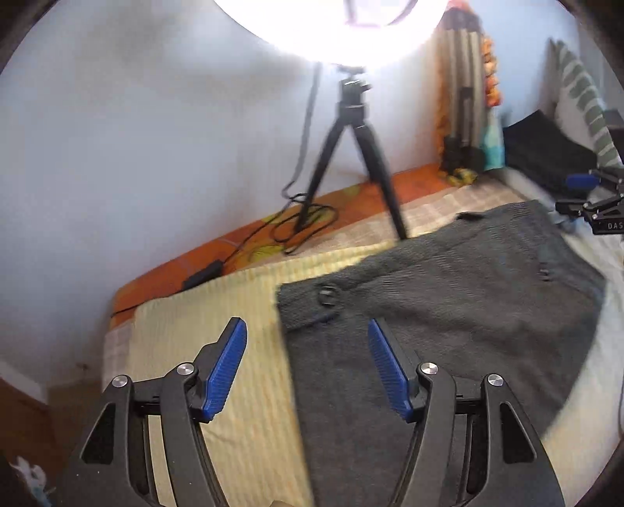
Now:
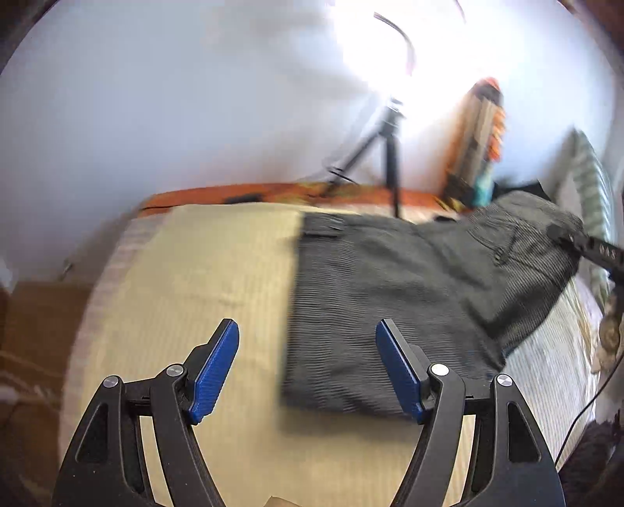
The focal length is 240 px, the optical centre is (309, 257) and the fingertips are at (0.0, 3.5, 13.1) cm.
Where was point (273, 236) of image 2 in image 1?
[254, 325]
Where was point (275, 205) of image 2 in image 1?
[245, 274]
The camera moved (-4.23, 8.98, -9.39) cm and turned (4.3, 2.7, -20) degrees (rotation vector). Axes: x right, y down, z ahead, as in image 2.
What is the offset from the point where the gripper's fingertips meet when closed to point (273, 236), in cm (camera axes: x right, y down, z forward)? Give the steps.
In image 1: (254, 325)
Lens distortion: small
Corrected for the turn = (254, 325) rotated by (-4.3, -2.7, 20) degrees = (217, 320)
Parallax in y = 320 - 236 = 84 px
Pixels from centre = 320 - 257 = 63 px
Depth = (focal length * move down - pixels from centre * move ahead) / parallax = (240 * 8.98 - 63 * (-9.39)) / 84 = (2155.2 - (-591.57)) / 84 = 2746.77 / 84 = 32.7 cm
Right of the camera = (x - centre x) * depth / focal length = (273 - 309) * 32.7 / 240 = -4.9 cm
Down from the camera = (y - centre y) * depth / focal length = (236 - 257) * 32.7 / 240 = -2.9 cm
Offset = (right, down, depth) - fingertips = (-4.9, -2.9, 32.7) - (0.0, 3.5, 13.1) = (-4.9, -6.4, 19.6) cm
Between the fingers? no
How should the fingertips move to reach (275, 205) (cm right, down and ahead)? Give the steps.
In image 1: (245, 274)
Lens distortion: small
Corrected for the turn = (245, 274) rotated by (-4.3, -2.7, 20) degrees = (227, 267)
Parallax in y = 267 - 205 = 62 px
Pixels from centre = 267 - 257 = 10 px
Depth = (focal length * move down - pixels from centre * move ahead) / parallax = (240 * 8.98 - 10 * (-9.39)) / 62 = (2155.2 - (-93.9)) / 62 = 2249.1 / 62 = 36.3 cm
Right of the camera: about -5.3 cm
Down from the camera: about -8.0 cm
Offset = (right, down, depth) - fingertips = (-5.3, -8.0, 36.3) - (0.0, 3.5, 13.1) = (-5.3, -11.5, 23.2) cm
Between the fingers? no
